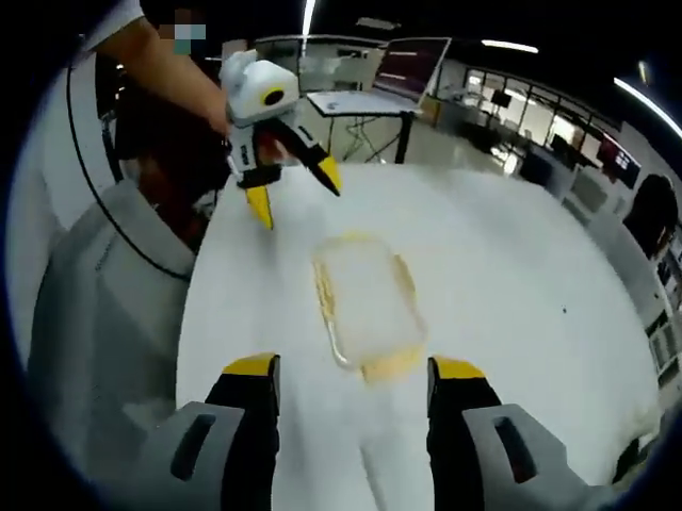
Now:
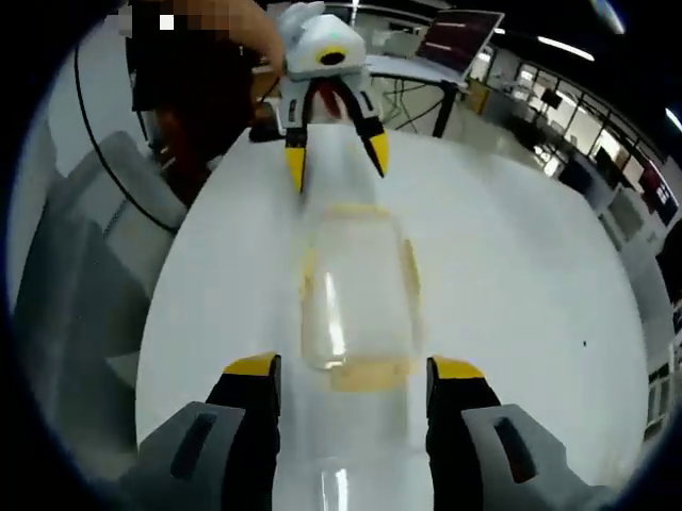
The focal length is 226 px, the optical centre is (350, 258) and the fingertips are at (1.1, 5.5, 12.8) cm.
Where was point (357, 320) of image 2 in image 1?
[369, 324]
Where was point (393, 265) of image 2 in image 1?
[389, 277]
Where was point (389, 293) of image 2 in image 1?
[390, 299]
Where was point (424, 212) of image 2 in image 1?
[402, 231]
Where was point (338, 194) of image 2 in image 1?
[326, 226]
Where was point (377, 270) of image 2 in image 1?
[377, 283]
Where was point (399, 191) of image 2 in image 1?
[376, 217]
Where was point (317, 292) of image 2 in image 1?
[336, 307]
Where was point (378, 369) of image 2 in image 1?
[397, 358]
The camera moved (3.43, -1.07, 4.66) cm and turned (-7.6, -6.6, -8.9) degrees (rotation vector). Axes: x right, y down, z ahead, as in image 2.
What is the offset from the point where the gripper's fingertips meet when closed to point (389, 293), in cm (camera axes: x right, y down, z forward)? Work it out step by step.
In image 1: (390, 299)
Lens distortion: small
Without the rotation = (390, 299) rotated by (7.6, 6.6, 8.9) degrees = (412, 277)
Parallax in x = 412 - 389 = 23 px
Pixels from centre = 412 - 350 = 62 px
Depth = (focal length * move right - pixels from centre * move ahead) / parallax = (226 * 3.43 - 62 * 4.66) / 23 = (775.18 - 288.92) / 23 = 486.26 / 23 = 21.1 cm
Right of the camera = (x - centre x) * depth / focal length = (389 - 350) * 21.1 / 226 = 3.6 cm
Down from the camera = (y - centre y) * depth / focal length = (293 - 258) * 21.1 / 226 = 3.3 cm
From the fingertips = (right, down, depth) - fingertips = (3.6, 3.3, 21.1) - (1.1, 5.5, 12.8) = (2.5, -2.2, 8.3) cm
Between the fingers? no
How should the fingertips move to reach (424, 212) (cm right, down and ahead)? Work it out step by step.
In image 1: (402, 231)
Lens distortion: too large to triangulate
Estimated depth: about 28.9 cm
Right of the camera: about 10.0 cm
Down from the camera: about -6.3 cm
From the fingertips = (right, down, depth) - fingertips = (10.0, -6.3, 28.9) - (1.1, 5.5, 12.8) = (8.9, -11.8, 16.1) cm
Between the fingers? no
